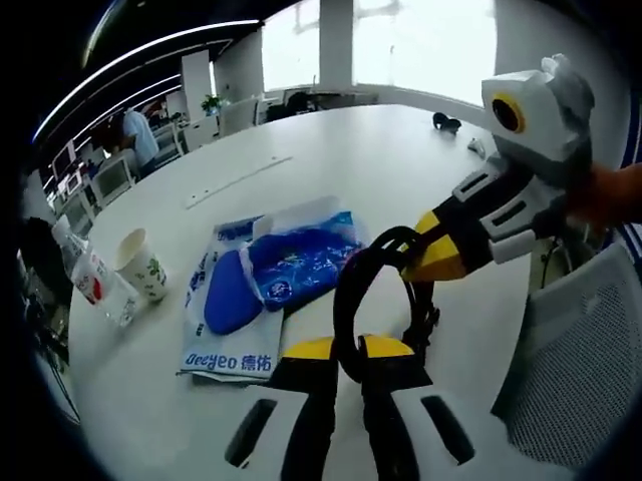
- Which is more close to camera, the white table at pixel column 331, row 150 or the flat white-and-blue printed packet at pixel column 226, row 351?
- The flat white-and-blue printed packet
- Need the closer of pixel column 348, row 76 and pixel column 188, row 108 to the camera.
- Pixel column 348, row 76
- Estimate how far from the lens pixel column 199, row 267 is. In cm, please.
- 23.7 centimeters
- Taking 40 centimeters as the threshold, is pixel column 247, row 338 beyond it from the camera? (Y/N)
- N
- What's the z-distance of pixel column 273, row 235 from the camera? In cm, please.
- 20.8 centimeters
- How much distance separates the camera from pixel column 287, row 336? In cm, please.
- 18.5 centimeters
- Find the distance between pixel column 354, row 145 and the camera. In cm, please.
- 56.0 centimeters
